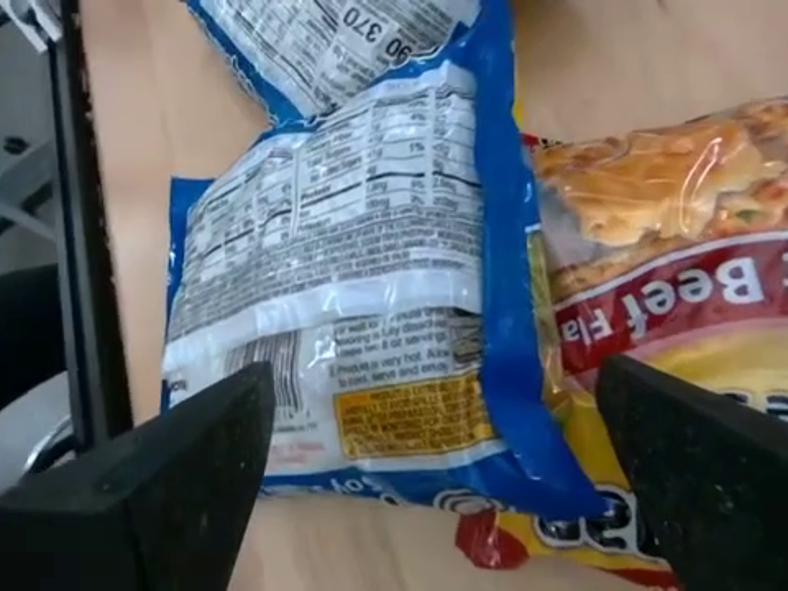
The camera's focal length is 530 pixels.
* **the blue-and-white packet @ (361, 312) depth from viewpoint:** 11.2 centimeters
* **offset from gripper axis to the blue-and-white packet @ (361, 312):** 1.8 centimeters left, then 1.3 centimeters up
